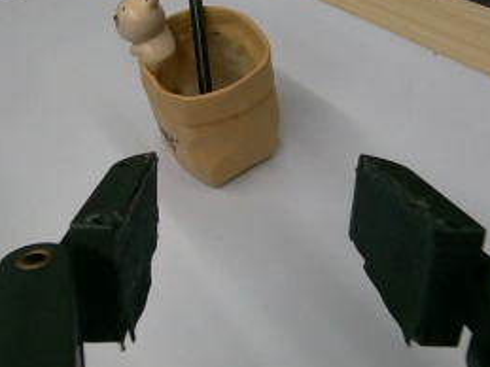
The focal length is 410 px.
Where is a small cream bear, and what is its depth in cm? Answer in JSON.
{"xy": [140, 27], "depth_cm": 20.7}
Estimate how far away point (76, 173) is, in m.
0.281
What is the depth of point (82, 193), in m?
0.269
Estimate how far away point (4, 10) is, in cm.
44.3
